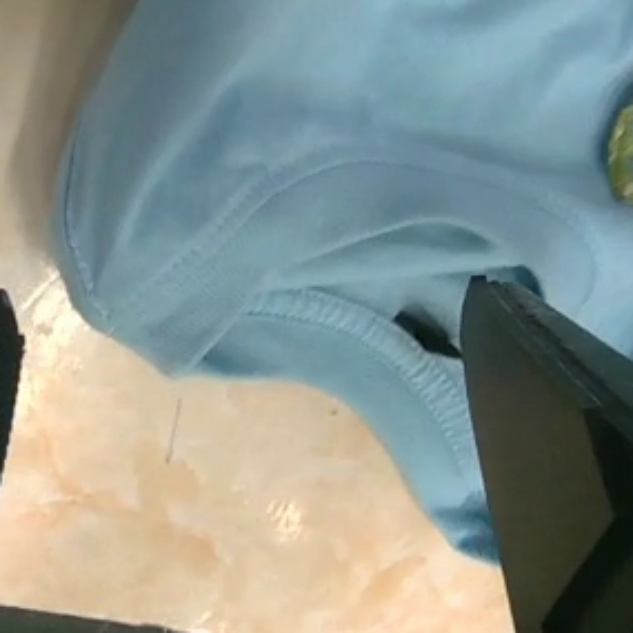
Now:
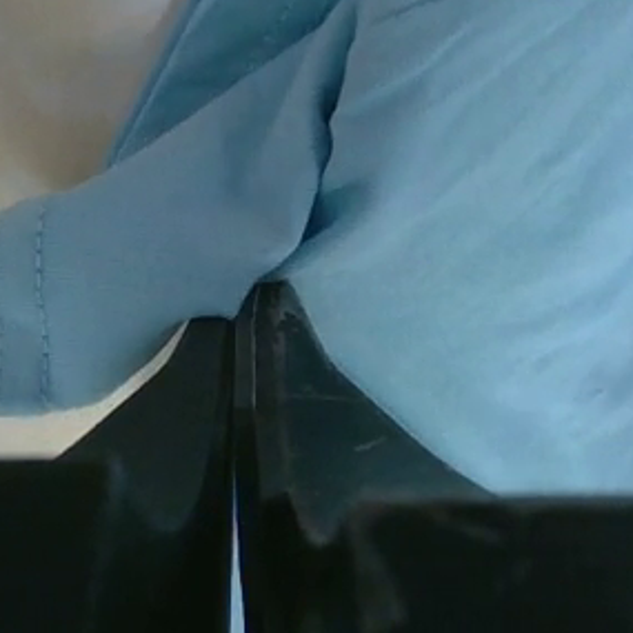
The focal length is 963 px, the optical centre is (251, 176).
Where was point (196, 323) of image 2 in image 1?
on the gripper
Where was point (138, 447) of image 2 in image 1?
on the gripper
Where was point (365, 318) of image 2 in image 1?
out of view
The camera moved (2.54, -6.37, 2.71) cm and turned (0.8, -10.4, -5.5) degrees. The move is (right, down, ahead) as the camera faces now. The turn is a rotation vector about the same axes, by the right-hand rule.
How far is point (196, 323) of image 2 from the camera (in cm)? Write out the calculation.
Match in image 1: it moves with the camera, so can't triangulate
Depth ≈ 12.2 cm
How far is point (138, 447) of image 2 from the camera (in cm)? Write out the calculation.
Match in image 1: it moves with the camera, so can't triangulate
Depth ≈ 8.3 cm
